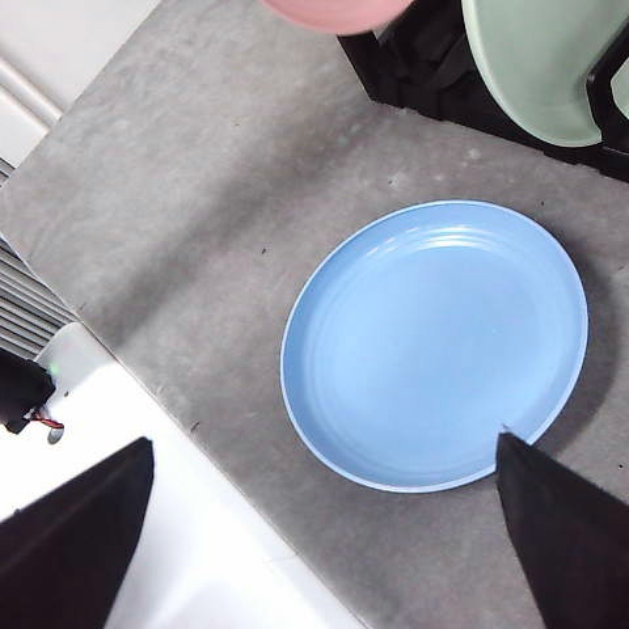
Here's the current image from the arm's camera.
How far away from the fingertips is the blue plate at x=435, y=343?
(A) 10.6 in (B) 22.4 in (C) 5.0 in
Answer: A
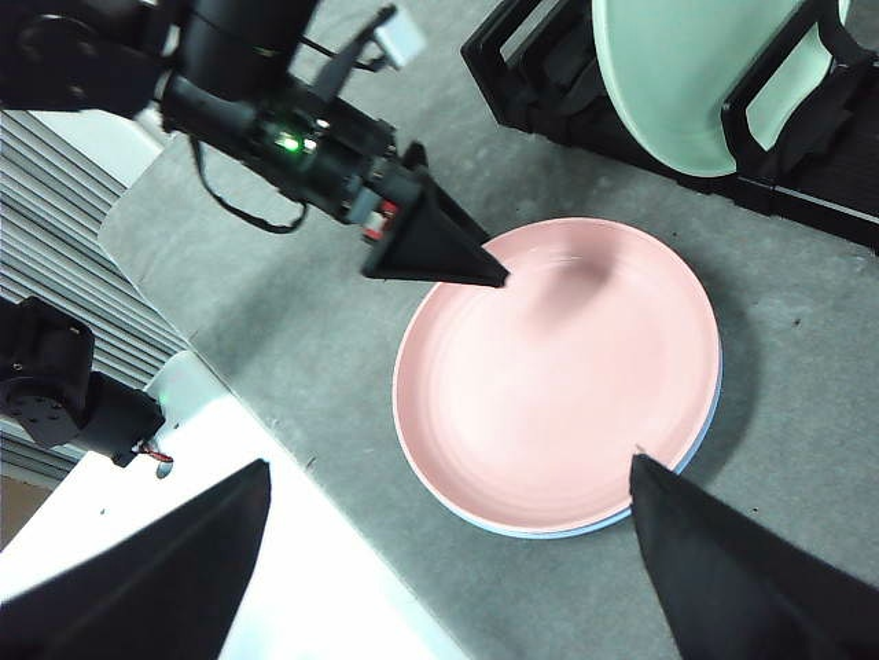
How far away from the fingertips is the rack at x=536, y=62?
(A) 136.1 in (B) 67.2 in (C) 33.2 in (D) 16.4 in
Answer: D
